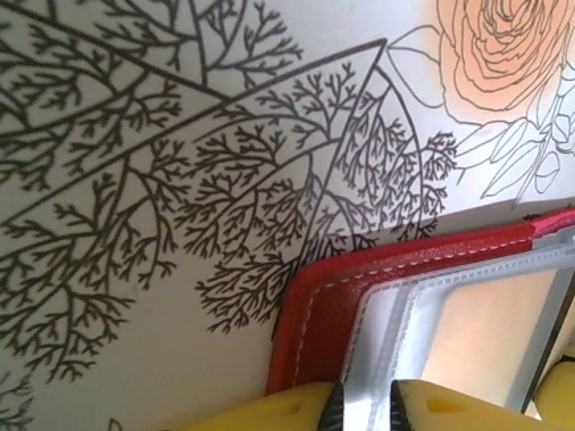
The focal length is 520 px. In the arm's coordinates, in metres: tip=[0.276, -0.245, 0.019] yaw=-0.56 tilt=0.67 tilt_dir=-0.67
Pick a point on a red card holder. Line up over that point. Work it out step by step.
Red card holder: at (325, 295)
Spot straight below the gripper: (358, 396)
Error right in the image: about -0.005 m
Error up in the image: about 0.026 m
Image right, in the arm's axes = (cos(yaw), sin(yaw)) = (cos(-0.56), sin(-0.56)) = (0.847, -0.531)
Image up, in the arm's axes = (-sin(yaw), cos(yaw)) = (0.531, 0.847)
Move = error right * image right + error up * image up = -0.005 * (0.847, -0.531) + 0.026 * (0.531, 0.847) = (0.010, 0.025) m
Goal = tip + move = (0.276, -0.245) + (0.010, 0.025) = (0.286, -0.220) m
Distance to move = sqrt(0.010^2 + 0.025^2) = 0.027 m
Lined up to begin with (within 0.02 m)? 0.027 >= 0.02, so no
